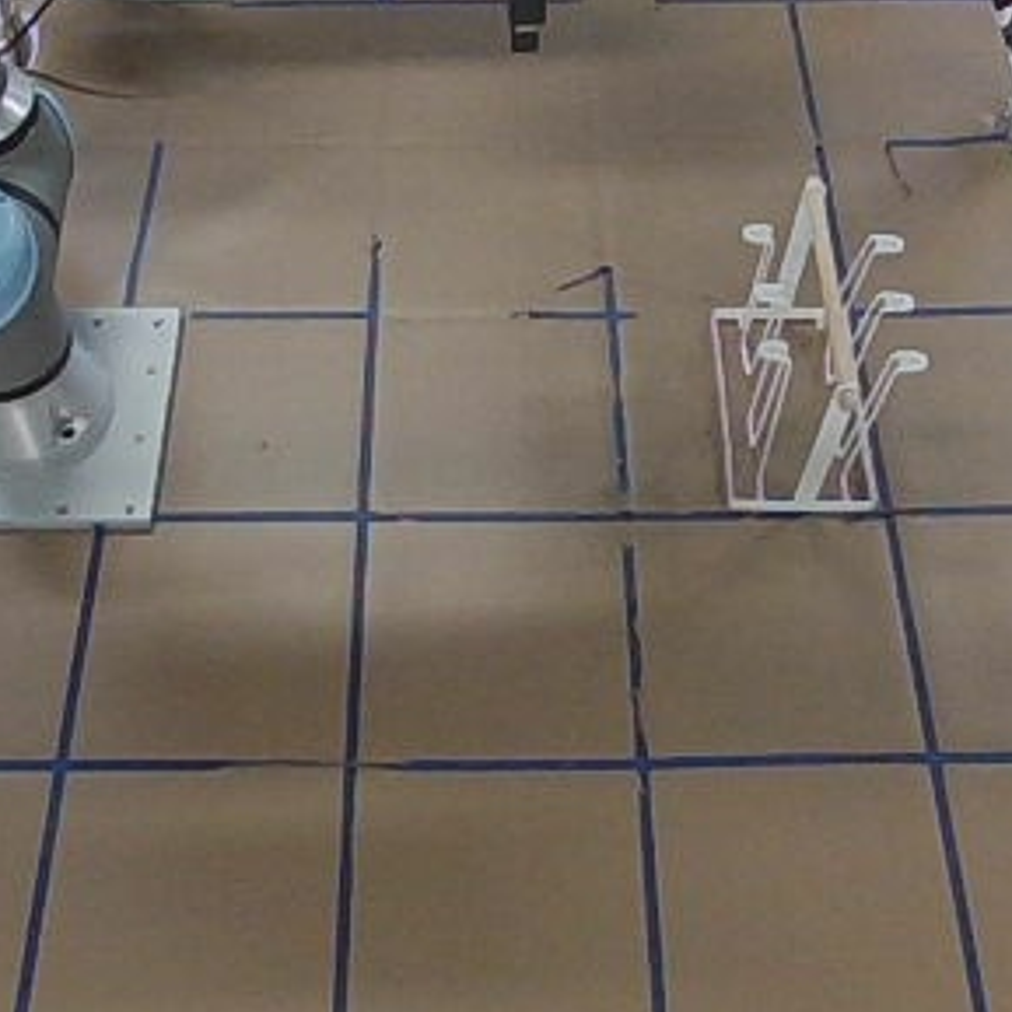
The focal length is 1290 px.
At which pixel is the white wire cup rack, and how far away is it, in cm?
(800, 404), 123.0 cm
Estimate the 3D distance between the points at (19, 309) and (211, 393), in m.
0.23
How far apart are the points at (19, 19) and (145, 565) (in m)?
0.75
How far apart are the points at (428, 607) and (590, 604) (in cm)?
14.1
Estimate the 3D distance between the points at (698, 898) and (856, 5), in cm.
109.4
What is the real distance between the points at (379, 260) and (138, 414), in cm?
30.2
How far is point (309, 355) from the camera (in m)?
1.27
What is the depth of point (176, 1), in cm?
153.4
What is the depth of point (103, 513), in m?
1.18
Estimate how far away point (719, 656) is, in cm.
110.7
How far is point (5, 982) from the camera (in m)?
0.98
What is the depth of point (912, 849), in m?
1.02
